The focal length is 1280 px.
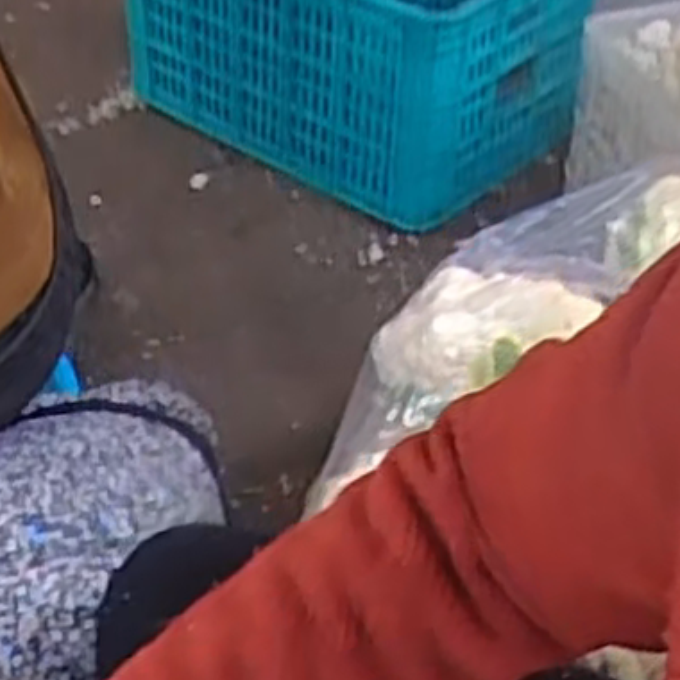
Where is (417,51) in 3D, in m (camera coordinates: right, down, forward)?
(0.081, -0.308, 1.430)

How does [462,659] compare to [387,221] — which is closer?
[462,659]

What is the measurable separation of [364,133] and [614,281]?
2.278 feet

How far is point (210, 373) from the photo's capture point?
1.29 metres

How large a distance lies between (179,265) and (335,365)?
29.2 centimetres

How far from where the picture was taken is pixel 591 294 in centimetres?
83.8

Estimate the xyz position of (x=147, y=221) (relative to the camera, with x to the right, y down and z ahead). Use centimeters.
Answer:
(-23.7, -14.6, 158.8)

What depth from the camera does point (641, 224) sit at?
893 millimetres

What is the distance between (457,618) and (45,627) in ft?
0.97

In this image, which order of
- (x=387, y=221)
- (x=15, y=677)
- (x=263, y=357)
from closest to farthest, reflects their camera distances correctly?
1. (x=15, y=677)
2. (x=263, y=357)
3. (x=387, y=221)

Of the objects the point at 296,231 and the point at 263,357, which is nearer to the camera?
the point at 263,357

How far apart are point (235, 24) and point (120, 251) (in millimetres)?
329

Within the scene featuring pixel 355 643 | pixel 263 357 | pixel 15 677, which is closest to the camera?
pixel 355 643

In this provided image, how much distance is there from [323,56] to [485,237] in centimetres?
74.4

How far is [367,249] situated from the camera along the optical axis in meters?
1.53

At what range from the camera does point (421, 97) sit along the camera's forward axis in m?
1.46

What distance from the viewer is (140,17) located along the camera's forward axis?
1.73 meters

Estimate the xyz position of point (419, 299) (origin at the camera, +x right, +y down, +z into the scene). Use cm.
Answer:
(4.9, -2.4, 80.8)

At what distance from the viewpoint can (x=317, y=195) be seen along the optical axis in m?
1.62

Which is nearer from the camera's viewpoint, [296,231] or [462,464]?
[462,464]

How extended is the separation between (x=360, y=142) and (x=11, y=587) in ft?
3.16

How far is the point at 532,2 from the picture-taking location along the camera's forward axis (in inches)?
59.70

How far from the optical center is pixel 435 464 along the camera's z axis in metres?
0.44
